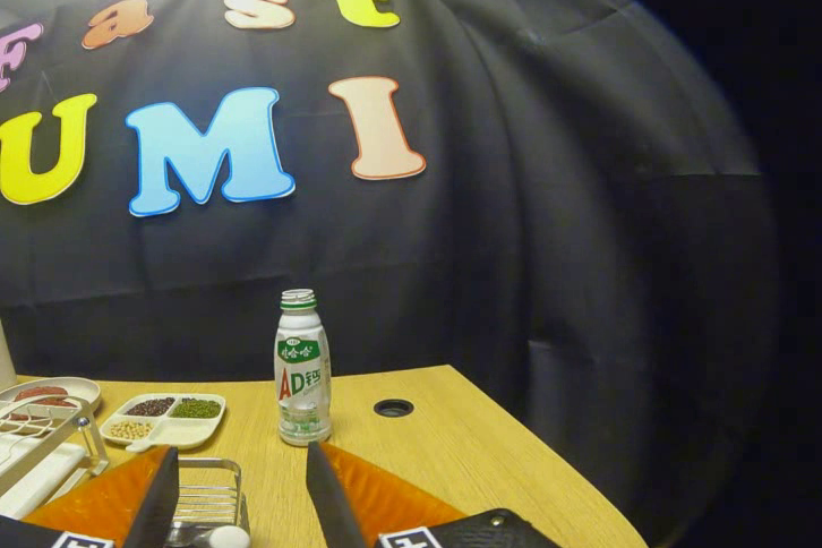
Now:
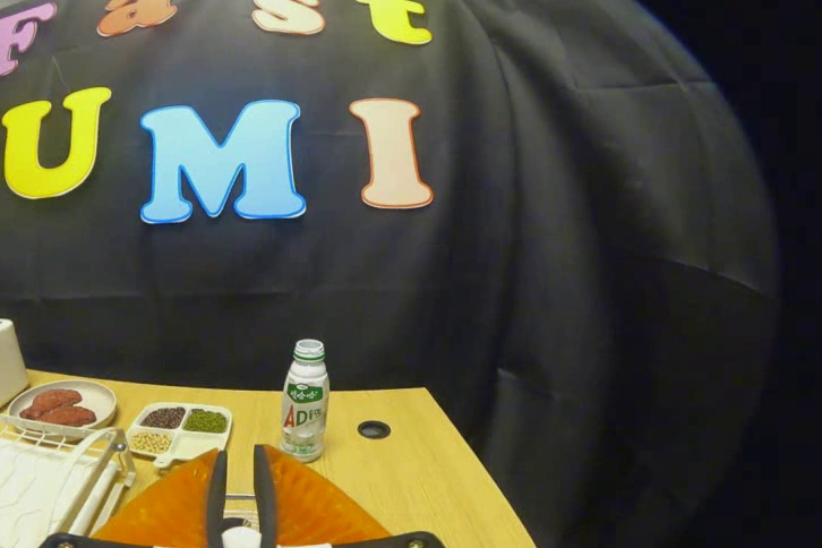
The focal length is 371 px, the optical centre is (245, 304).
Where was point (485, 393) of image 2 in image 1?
[519, 367]
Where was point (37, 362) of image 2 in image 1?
[31, 369]
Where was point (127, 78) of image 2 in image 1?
[111, 84]
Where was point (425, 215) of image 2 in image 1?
[420, 184]
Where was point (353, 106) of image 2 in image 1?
[332, 87]
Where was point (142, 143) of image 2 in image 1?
[128, 141]
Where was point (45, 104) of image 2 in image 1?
[36, 115]
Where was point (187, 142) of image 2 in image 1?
[171, 134]
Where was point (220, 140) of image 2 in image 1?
[203, 130]
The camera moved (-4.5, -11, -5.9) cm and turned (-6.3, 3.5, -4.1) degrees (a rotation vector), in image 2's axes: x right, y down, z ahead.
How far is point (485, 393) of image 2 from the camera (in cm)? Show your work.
In image 1: (519, 367)
Lens distortion: too large to triangulate
Depth by eye ~ 74.3 cm
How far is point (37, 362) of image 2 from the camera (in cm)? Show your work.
In image 1: (31, 369)
Lens distortion: too large to triangulate
Depth by eye ~ 82.8 cm
